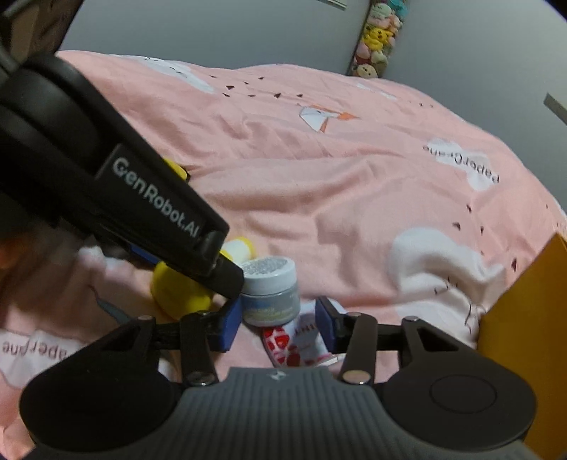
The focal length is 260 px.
Question: Is point (230, 19) or point (350, 244) the nearer one?
A. point (230, 19) B. point (350, 244)
Answer: B. point (350, 244)

Question: how far away is point (239, 125) from the camera in this shot
A. 0.168 meters B. 0.295 meters
Answer: B. 0.295 meters

Question: I want to know how far point (187, 89) is from the camera.
A. 0.132 meters B. 0.508 meters C. 0.259 meters D. 0.996 meters
Answer: C. 0.259 meters

Question: What depth would a depth sensor at the camera report for point (155, 124)?
A. 1.049 meters B. 0.491 meters C. 2.242 meters D. 0.230 meters
Answer: D. 0.230 meters

